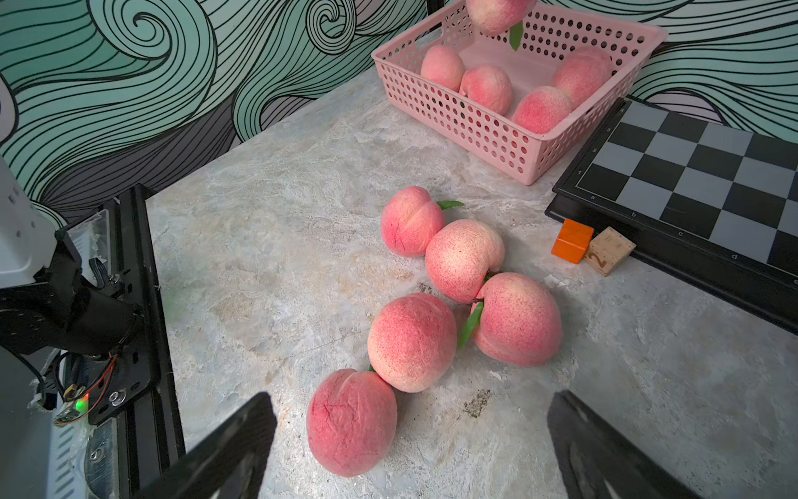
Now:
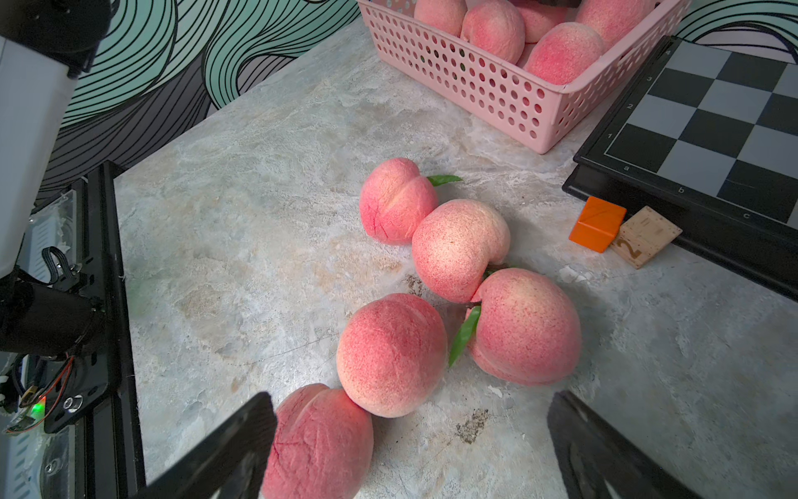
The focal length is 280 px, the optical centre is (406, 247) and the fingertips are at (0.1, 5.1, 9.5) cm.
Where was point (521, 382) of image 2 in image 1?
[516, 362]
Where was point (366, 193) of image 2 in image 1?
[389, 213]
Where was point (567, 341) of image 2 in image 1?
[550, 324]
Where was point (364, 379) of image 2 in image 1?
[395, 355]
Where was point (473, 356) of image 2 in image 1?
[477, 343]
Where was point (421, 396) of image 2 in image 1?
[439, 370]
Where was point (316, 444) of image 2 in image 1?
[357, 406]
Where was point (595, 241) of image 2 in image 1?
[572, 254]
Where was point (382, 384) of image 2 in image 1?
[409, 358]
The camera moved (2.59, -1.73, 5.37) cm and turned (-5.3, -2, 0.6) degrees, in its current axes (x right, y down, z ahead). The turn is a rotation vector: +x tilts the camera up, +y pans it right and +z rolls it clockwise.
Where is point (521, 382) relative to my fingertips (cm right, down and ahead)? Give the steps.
Same point in image 1: (516, 362)
Lens distortion: small
With the camera's turn undone = (516, 362) rotated by (5.3, 2, -0.6) degrees = (525, 333)
Disparity in y = 333 − 382 = -49 px
Pixels from centre = 333 − 247 = 86 px
Depth = (focal length × move down − pixels from centre × move ahead) ÷ disparity = (280 × (-1.73) − 86 × 5.37) ÷ (-49) = (-484.4 − 461.82) ÷ (-49) = -946.22 ÷ (-49) = 19.3 cm
Right of the camera ≈ 7.9 cm
Down from the camera ≈ 8.7 cm
Offset = (right, down, depth) − fingertips = (7.9, 8.7, 19.3) − (0.1, 5.1, 9.5) = (7.8, 3.6, 9.8) cm
Between the fingers? no
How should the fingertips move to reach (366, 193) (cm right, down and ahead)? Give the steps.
Same point in image 1: (389, 213)
Lens distortion: small
With the camera's turn undone = (389, 213) rotated by (5.3, 2, -0.6) degrees = (398, 187)
Disparity in x = 398 − 366 = 32 px
Pixels from centre = 398 − 406 = -8 px
Depth = (focal length × move right − pixels from centre × move ahead) ÷ disparity = (280 × 2.59 − (-8) × 5.37) ÷ 32 = (725.2 − (-42.96)) ÷ 32 = 768.16 ÷ 32 = 24.0 cm
Right of the camera ≈ -3.4 cm
Down from the camera ≈ -4.3 cm
Offset = (right, down, depth) − fingertips = (-3.4, -4.3, 24.0) − (0.1, 5.1, 9.5) = (-3.5, -9.4, 14.5) cm
Between the fingers? no
